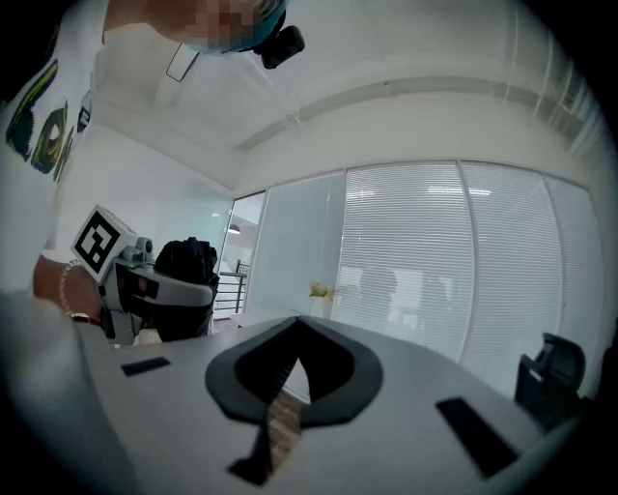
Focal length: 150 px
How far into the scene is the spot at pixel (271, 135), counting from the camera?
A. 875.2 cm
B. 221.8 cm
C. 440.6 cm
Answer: B
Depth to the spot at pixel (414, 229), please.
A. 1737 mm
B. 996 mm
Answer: B
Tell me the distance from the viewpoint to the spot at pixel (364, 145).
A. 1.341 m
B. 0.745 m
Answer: A
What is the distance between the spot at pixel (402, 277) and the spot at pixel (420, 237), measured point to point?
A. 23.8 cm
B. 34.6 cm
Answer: B
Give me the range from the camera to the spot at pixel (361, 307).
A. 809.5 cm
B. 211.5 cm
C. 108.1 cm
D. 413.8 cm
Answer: C
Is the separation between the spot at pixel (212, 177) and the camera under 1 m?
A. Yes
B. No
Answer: B
